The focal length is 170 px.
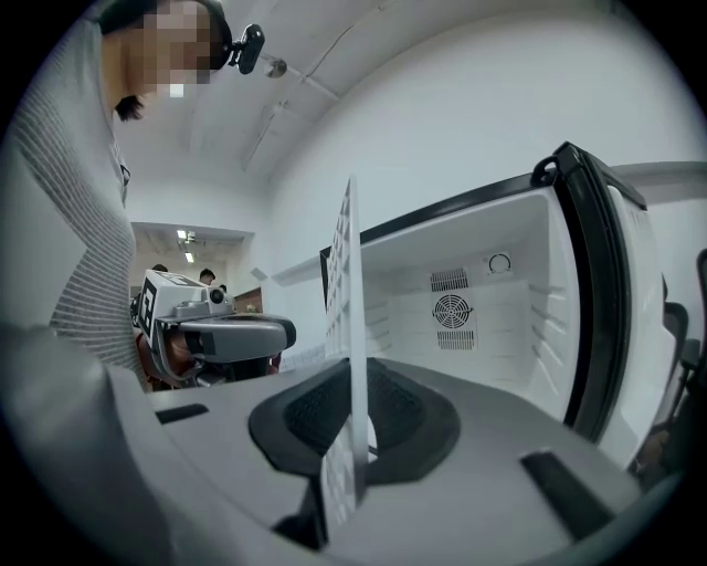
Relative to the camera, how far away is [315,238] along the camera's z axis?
1.47 m

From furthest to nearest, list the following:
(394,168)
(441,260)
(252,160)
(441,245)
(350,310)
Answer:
(252,160), (394,168), (441,260), (441,245), (350,310)

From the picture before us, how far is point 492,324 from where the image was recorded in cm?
30.0

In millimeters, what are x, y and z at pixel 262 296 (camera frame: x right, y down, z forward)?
(-1399, 277, 2294)

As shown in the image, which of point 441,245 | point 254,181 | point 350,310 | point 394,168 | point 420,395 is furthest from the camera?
point 254,181

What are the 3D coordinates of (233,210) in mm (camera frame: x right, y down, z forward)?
(-1790, -990, 2023)

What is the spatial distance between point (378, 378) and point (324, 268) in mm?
287

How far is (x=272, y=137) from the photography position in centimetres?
169.9

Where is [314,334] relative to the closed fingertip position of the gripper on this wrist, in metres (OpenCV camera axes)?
(-0.449, 0.560, 1.634)

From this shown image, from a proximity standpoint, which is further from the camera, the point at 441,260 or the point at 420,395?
the point at 441,260

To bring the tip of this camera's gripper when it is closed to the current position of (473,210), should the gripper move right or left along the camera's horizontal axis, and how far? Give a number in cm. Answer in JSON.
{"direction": "right", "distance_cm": 14.6}

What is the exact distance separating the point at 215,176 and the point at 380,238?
3029 millimetres

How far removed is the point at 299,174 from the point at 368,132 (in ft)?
3.31

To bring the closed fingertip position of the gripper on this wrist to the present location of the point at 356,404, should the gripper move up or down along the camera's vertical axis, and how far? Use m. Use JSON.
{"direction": "down", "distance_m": 0.027}

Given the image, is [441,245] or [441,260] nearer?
[441,245]

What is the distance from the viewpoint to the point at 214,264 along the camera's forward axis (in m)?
3.58

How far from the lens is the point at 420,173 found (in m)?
0.77

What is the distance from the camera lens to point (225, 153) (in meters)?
1.87

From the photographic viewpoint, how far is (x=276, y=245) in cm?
208.2

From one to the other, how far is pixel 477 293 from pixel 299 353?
1.22 meters

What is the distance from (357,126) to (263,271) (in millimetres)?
2105

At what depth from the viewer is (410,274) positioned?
43.6 cm

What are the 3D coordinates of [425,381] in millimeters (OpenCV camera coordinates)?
(33, 49, 68)

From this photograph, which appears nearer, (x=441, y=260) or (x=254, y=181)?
(x=441, y=260)

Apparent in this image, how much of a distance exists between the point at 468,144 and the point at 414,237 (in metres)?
0.80

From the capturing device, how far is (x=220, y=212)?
188.1cm

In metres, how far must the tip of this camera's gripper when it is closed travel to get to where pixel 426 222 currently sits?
0.19
